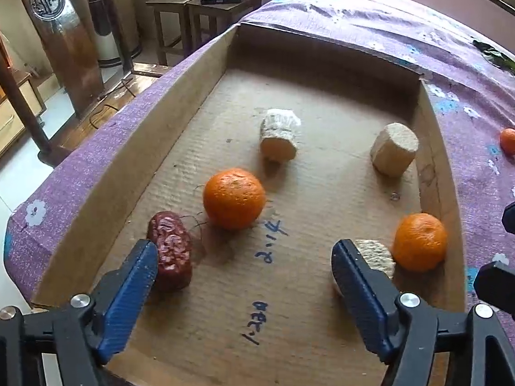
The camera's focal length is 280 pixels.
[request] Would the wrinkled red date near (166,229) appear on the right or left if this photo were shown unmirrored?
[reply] left
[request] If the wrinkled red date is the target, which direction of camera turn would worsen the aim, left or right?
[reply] right
